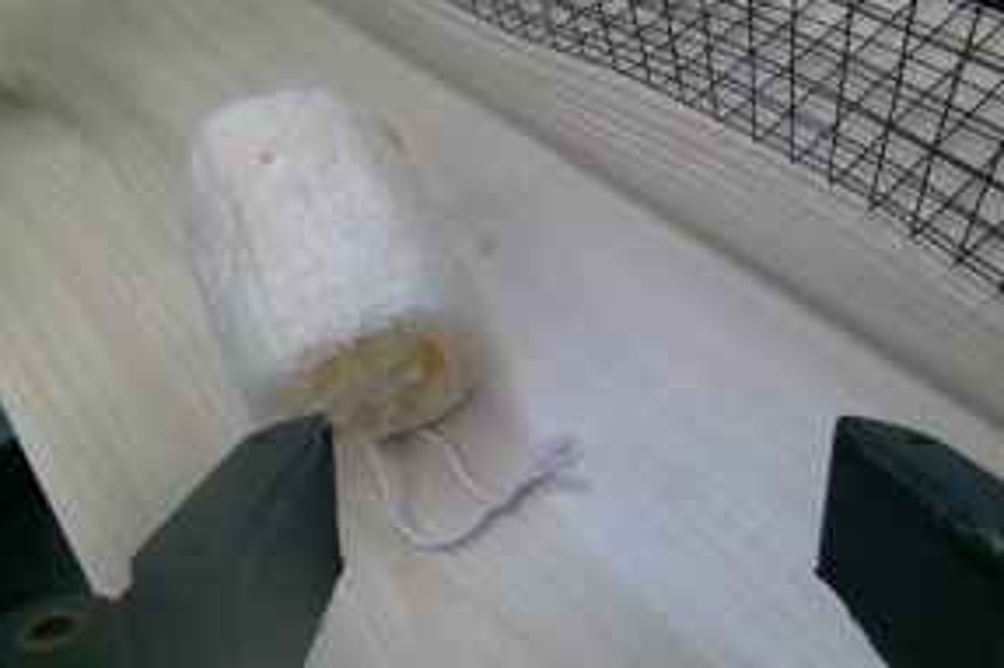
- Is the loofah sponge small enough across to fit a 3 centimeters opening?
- No
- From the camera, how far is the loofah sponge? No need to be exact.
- About 17 centimeters
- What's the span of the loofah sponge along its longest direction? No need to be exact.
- About 9 centimeters
